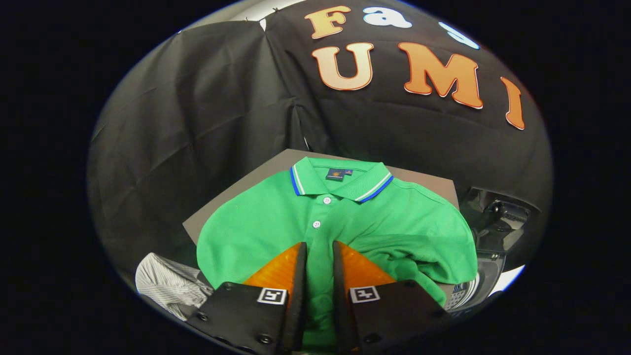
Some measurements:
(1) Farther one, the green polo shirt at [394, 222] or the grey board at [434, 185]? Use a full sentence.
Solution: Comparing the grey board at [434, 185] and the green polo shirt at [394, 222], the more distant object is the grey board.
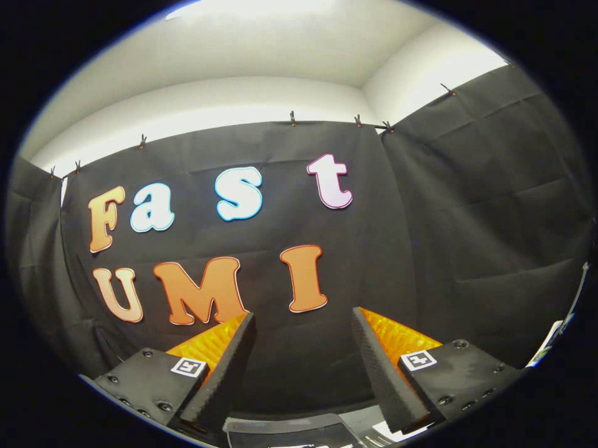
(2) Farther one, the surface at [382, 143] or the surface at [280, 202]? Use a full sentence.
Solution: Comparing the surface at [280, 202] and the surface at [382, 143], the more distant object is the surface at [382, 143].
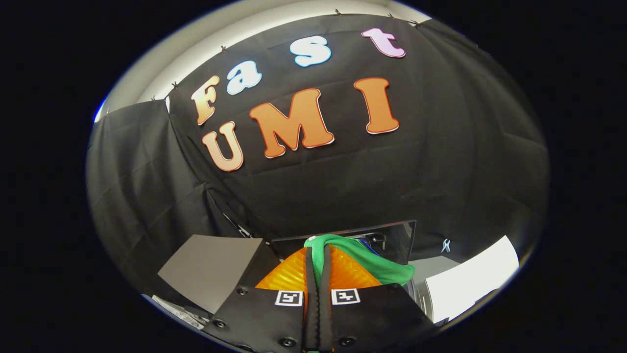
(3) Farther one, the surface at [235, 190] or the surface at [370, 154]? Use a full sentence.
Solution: Comparing the surface at [370, 154] and the surface at [235, 190], the more distant object is the surface at [235, 190].
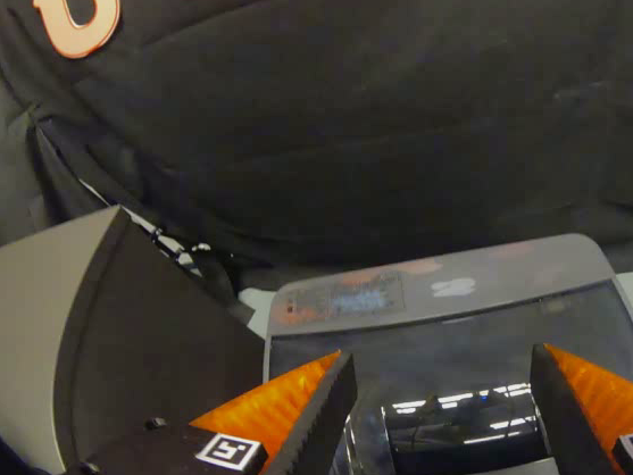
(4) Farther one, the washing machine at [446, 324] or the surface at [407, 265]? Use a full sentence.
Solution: Comparing the surface at [407, 265] and the washing machine at [446, 324], the more distant object is the surface at [407, 265].
